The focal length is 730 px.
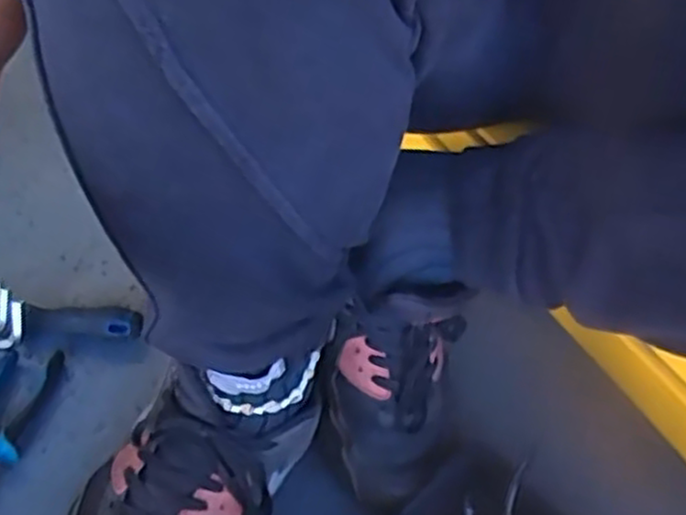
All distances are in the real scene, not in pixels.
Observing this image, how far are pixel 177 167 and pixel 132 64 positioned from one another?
0.045 m

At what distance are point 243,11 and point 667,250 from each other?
255mm

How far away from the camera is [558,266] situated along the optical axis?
400mm

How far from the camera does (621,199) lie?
14.91 inches

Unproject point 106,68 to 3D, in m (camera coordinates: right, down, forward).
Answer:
(-0.077, -0.062, 0.236)

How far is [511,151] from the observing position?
415 millimetres

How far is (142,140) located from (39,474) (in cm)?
39.8

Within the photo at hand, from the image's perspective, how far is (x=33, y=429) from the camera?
0.580 m

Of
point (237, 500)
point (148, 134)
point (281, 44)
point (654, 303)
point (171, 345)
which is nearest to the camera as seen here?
point (281, 44)

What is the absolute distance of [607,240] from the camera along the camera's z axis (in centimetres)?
38.2

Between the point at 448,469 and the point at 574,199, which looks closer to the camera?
the point at 574,199

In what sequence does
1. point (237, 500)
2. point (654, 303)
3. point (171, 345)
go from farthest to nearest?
point (237, 500)
point (171, 345)
point (654, 303)

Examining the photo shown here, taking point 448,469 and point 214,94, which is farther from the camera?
point 448,469

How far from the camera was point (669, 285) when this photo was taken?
364mm

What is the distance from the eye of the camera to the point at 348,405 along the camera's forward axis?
1.679ft

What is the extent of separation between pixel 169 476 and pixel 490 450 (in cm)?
22.8

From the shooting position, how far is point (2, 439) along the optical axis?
560 mm

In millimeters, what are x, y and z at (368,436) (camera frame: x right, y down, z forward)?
(18, 122, 509)

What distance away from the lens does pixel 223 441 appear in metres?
0.471

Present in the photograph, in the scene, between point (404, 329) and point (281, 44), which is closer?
point (281, 44)

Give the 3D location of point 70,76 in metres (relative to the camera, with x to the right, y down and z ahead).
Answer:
(-0.095, -0.063, 0.252)

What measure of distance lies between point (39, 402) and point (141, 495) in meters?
0.175

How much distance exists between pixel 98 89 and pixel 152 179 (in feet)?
0.126
